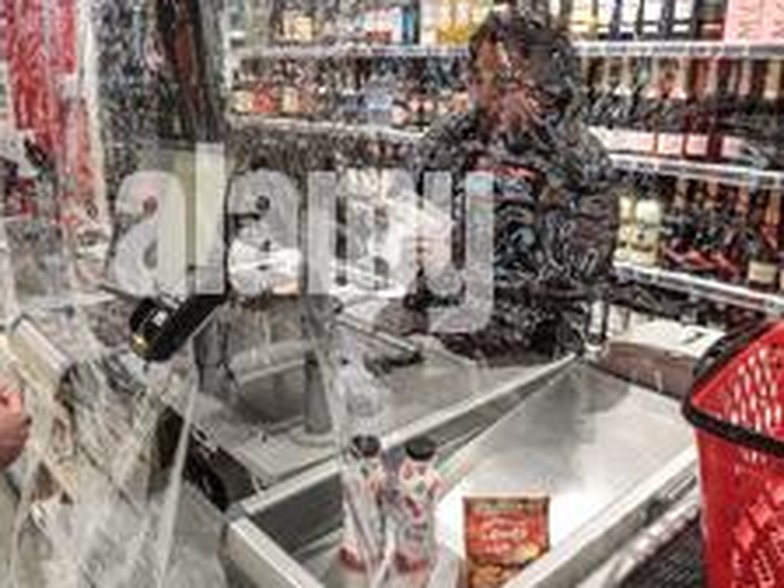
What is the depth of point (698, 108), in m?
2.45
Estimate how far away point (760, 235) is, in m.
2.48
